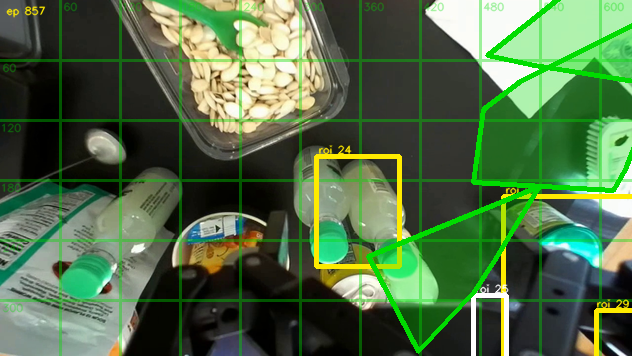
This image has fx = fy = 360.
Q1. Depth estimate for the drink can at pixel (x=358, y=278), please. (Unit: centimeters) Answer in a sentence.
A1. That's 28.2 cm.

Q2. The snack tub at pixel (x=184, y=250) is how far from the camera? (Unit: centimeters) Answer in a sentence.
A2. It's roughly 34.9 cm from the lens.

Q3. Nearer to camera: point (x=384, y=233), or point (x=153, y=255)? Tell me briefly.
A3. Going with point (x=384, y=233).

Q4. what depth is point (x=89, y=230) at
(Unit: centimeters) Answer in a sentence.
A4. Point (x=89, y=230) sits about 32.4 cm away.

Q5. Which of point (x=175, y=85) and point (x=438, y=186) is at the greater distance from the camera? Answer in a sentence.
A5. Point (x=438, y=186) is more distant.

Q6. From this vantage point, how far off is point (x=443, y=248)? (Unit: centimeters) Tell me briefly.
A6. 45.7 cm, roughly.

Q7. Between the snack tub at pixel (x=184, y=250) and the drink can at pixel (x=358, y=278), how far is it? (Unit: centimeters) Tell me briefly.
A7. Estimated: 17.4 cm.

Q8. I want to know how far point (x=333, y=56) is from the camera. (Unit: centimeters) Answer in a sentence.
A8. It's roughly 30.1 cm from the lens.

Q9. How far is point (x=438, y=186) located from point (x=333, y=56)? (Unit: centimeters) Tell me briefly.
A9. 20.6 cm or so.

